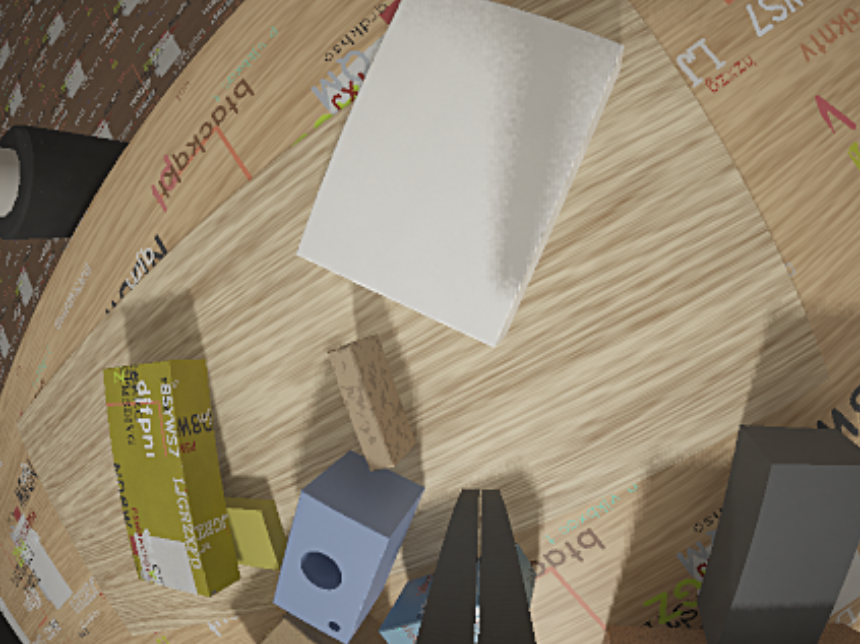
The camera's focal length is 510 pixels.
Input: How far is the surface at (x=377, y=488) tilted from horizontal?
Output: 90°.
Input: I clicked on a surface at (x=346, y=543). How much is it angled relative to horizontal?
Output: 0°.
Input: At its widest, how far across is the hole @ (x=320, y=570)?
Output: 0.021m.
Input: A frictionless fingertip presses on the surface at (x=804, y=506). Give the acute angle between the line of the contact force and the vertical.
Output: 0°.
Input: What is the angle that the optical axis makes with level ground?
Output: 71°.
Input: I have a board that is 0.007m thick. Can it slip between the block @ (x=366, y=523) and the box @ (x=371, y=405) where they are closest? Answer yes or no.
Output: Yes.
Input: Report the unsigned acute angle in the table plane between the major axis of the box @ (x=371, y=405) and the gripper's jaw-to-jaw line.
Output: 70°.
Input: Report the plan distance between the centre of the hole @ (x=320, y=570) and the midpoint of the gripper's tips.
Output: 0.101m.
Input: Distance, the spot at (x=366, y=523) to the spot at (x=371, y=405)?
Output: 0.049m.
